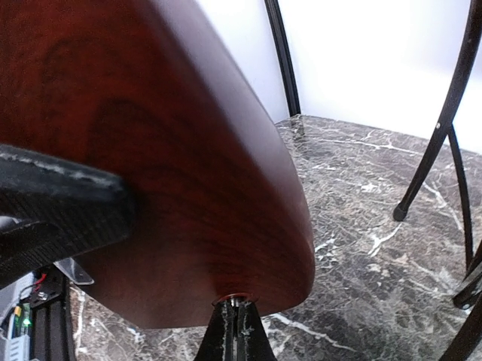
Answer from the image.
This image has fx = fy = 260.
Along the camera's left-right direction, which way would the dark red-brown metronome at pixel column 151, row 150 have to move to get closer to the tripod legs at pixel column 444, row 128: right or left?
1: left
2: right
2
For a person standing where the camera is and facing the same way, which hand, left or right, is farther from the tripod legs at pixel column 444, row 128?
1: left
2: right
1
If the true camera distance of the dark red-brown metronome at pixel column 151, row 150 were mistakenly recorded as the distance of the tripod legs at pixel column 444, row 128, would the recorded value for the tripod legs at pixel column 444, row 128 be too low or too high?
1: too high
2: too low
2
